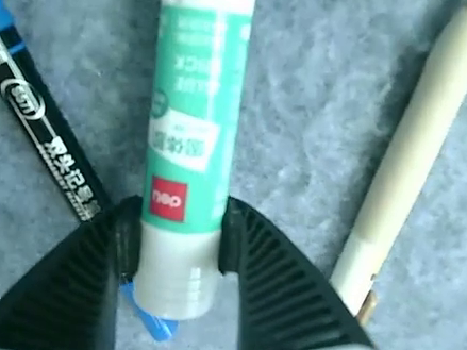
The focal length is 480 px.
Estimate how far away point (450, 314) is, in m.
0.147
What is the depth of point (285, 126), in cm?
12.3
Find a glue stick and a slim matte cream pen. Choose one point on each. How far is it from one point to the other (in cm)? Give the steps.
Glue stick: at (199, 110), depth ≈ 9.6 cm
Slim matte cream pen: at (423, 152), depth ≈ 11.6 cm
Gap in the image plane ≈ 5.5 cm
Depth gap = 11.6 − 9.6 = 2.0 cm
Total distance = √(gap in the image plane² + depth gap²) = √(5.5² + 2.0²) = 5.9 cm
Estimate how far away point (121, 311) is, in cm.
15.0
